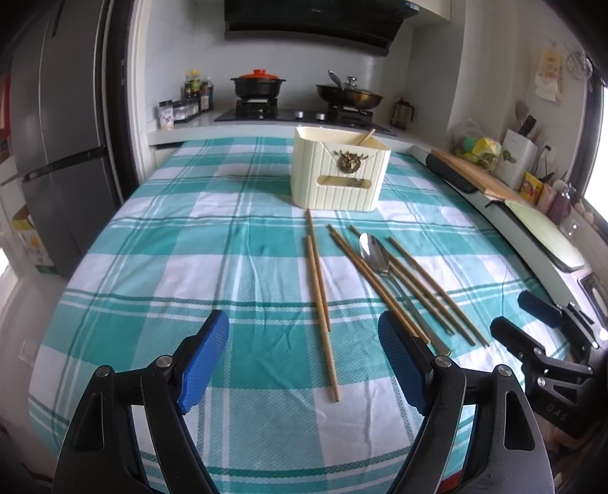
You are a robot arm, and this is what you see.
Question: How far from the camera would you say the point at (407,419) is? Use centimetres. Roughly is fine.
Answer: 16 cm

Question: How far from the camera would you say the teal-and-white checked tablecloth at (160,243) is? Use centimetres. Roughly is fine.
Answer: 31 cm

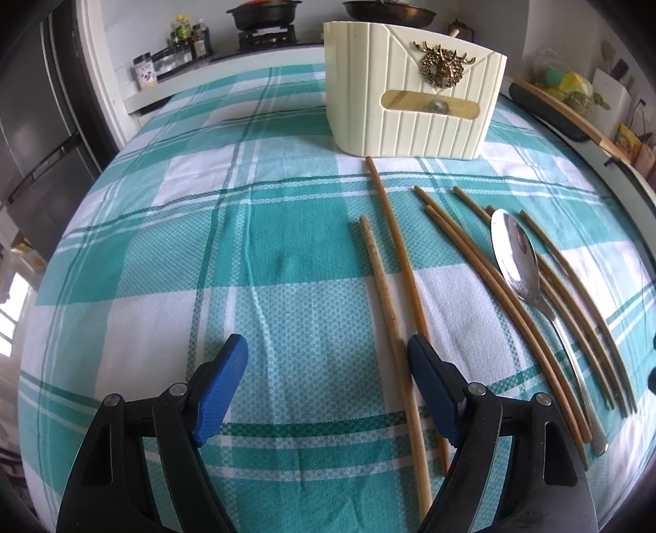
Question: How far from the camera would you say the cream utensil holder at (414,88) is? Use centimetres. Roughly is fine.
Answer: 15 cm

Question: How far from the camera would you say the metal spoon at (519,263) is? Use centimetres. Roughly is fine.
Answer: 13 cm

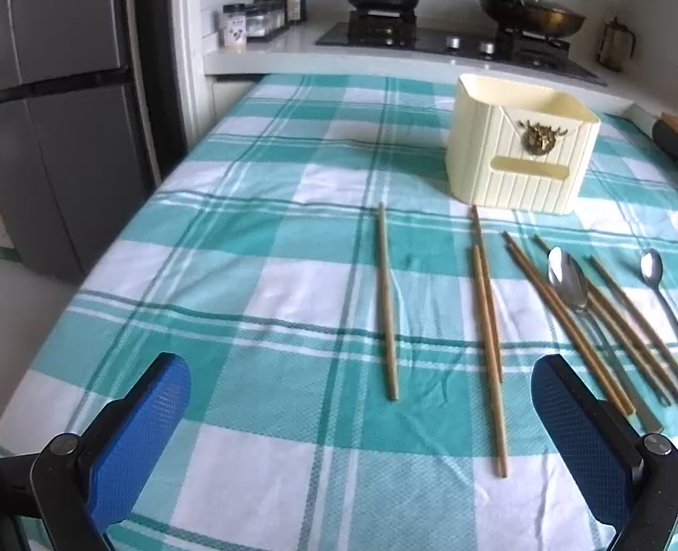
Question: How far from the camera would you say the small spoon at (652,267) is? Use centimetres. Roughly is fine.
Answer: 35 cm

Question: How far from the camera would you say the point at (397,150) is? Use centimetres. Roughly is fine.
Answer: 55 cm

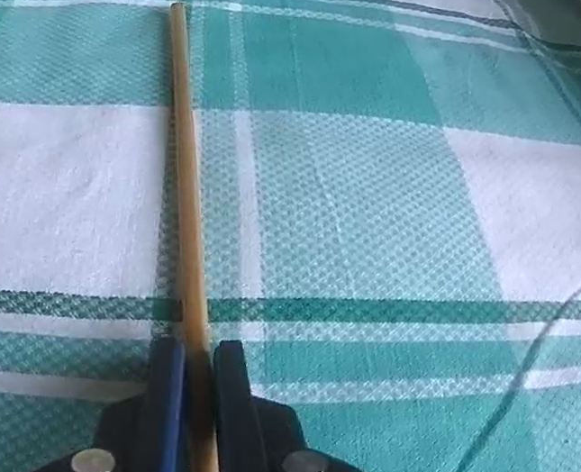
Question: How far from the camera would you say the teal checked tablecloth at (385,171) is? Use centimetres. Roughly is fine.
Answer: 18 cm

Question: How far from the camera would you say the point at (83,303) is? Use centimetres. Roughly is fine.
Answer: 13 cm

